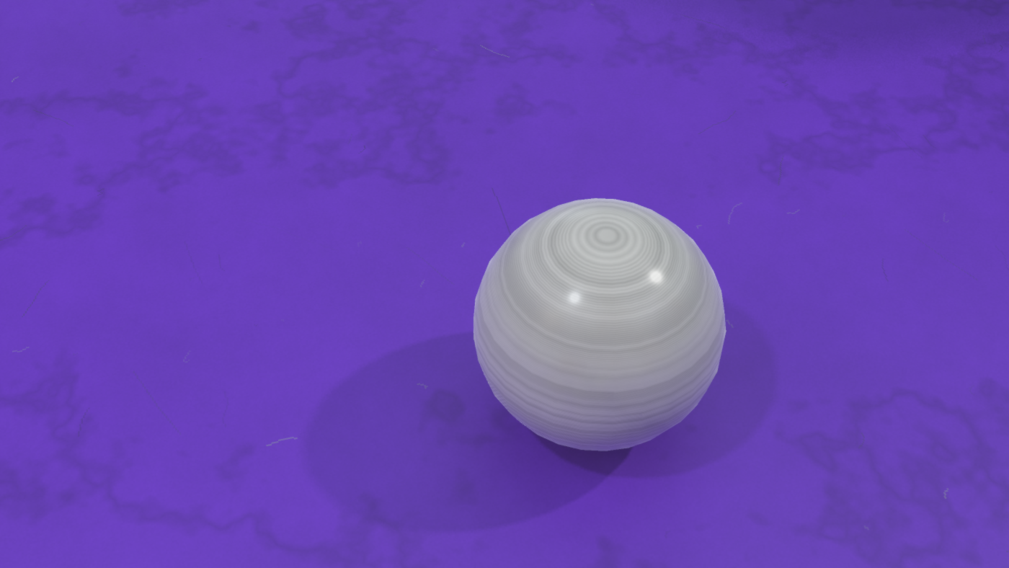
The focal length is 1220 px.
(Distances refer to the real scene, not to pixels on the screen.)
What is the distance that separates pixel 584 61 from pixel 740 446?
0.179 meters

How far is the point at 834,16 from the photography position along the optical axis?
47.9cm

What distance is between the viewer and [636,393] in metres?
0.296

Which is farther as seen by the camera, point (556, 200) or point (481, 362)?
point (556, 200)

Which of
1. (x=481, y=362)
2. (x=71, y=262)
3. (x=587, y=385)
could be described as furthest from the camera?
(x=71, y=262)

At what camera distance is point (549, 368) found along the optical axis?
296 millimetres

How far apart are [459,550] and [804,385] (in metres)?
0.113

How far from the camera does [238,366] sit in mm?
357

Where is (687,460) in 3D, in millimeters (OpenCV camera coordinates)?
(50, 49, 335)

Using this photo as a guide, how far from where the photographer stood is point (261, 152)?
422mm

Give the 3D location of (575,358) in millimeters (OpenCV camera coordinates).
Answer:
(17, 18, 293)

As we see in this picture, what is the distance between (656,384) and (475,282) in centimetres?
9.9

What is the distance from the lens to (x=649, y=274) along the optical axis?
29.6 centimetres

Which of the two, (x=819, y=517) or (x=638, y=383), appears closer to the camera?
(x=638, y=383)

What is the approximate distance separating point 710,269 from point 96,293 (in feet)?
0.623

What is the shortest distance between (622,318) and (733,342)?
8.4 centimetres

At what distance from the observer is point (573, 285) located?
294mm

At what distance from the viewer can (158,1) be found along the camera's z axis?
483mm

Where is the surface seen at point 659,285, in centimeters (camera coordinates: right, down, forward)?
(3.8, 0.0, 29.5)

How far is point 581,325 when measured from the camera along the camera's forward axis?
292 millimetres

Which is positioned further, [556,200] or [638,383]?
[556,200]

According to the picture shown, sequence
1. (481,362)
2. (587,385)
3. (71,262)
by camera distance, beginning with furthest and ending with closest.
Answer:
(71,262) > (481,362) > (587,385)

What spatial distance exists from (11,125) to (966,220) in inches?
12.98
